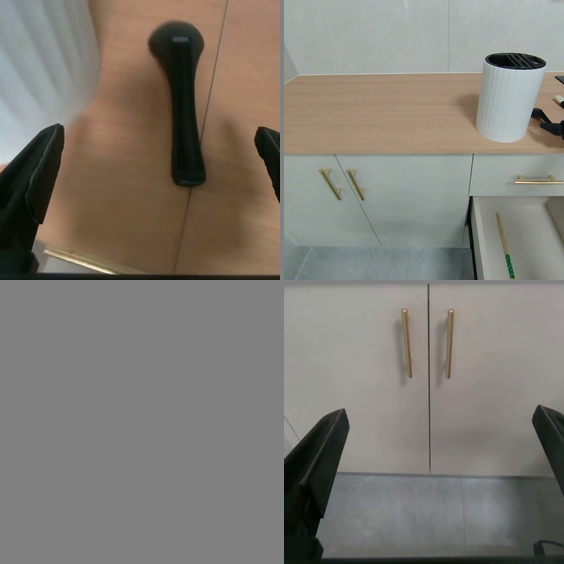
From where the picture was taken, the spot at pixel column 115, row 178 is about 19.0cm away.
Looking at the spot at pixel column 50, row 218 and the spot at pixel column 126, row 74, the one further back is the spot at pixel column 126, row 74.
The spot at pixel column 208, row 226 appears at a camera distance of 17.7cm.
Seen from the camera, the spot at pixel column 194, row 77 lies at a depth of 21.3cm.
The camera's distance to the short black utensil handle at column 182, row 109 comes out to 20.0cm.
